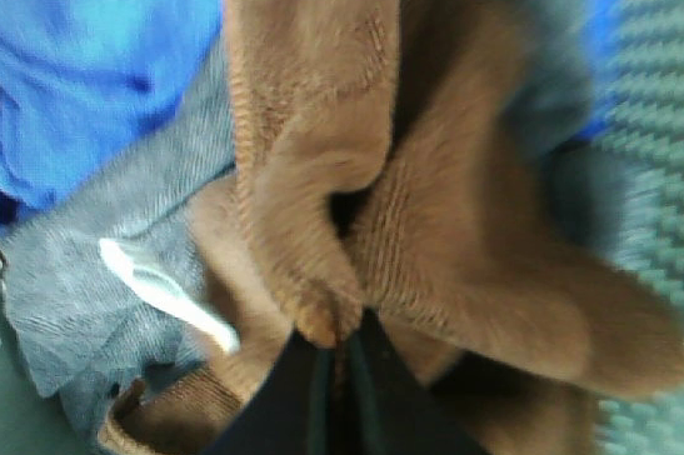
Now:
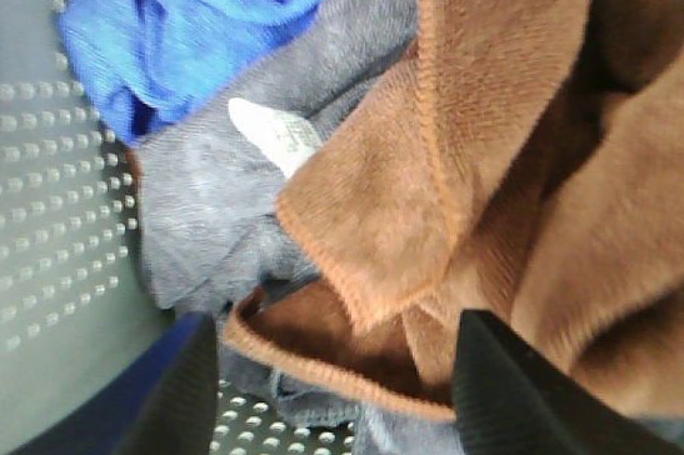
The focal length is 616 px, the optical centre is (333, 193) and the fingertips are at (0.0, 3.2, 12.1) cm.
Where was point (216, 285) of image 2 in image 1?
[99, 371]
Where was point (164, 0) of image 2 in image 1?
[18, 95]
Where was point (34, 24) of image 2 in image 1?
out of view
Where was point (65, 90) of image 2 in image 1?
out of view
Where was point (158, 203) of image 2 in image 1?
[23, 300]
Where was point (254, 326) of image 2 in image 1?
[129, 428]
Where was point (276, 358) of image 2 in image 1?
out of view
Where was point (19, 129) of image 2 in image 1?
out of view
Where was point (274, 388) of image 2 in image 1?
out of view
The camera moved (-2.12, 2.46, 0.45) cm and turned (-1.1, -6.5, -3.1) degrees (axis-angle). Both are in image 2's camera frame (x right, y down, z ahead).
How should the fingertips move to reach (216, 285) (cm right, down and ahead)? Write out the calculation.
In image 1: (99, 371)
Lens distortion: small
Without the rotation = (99, 371) rotated by (1.1, 6.5, 3.1) degrees = (168, 342)
Disparity in y = 342 - 285 = 57 px
Pixels from centre = 342 - 193 = 149 px
Depth = (focal length * move down - pixels from centre * move ahead) / disparity = (616 * 2.46 - 149 * 0.45) / 57 = (1515.36 - 67.05) / 57 = 1448.31 / 57 = 25.4 cm
Right of the camera = (x - centre x) * depth / focal length = (216 - 333) * 25.4 / 616 = -4.8 cm
Down from the camera = (y - centre y) * depth / focal length = (285 - 193) * 25.4 / 616 = 3.8 cm
Offset = (right, down, depth) - fingertips = (-4.8, 3.8, 25.4) - (0.0, 3.2, 12.1) = (-4.8, 0.6, 13.3) cm
If I closed now, would that point be between the fingertips? no
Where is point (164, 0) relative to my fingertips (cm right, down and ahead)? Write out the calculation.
In image 1: (18, 95)
Lens distortion: small
Without the rotation = (18, 95) rotated by (1.1, 6.5, 3.1) degrees = (106, 74)
Disparity in y = 74 - 0 = 74 px
Pixels from centre = 74 - 193 = -119 px
Depth = (focal length * move down - pixels from centre * move ahead) / disparity = (616 * 2.46 - (-119) * 0.45) / 74 = (1515.36 - (-53.55)) / 74 = 1568.91 / 74 = 21.2 cm
Right of the camera = (x - centre x) * depth / focal length = (164 - 333) * 21.2 / 616 = -5.8 cm
Down from the camera = (y - centre y) * depth / focal length = (0 - 193) * 21.2 / 616 = -6.6 cm
Offset = (right, down, depth) - fingertips = (-5.8, -6.6, 21.2) - (0.0, 3.2, 12.1) = (-5.8, -9.8, 9.1) cm
If I closed now, would that point be between the fingertips? no
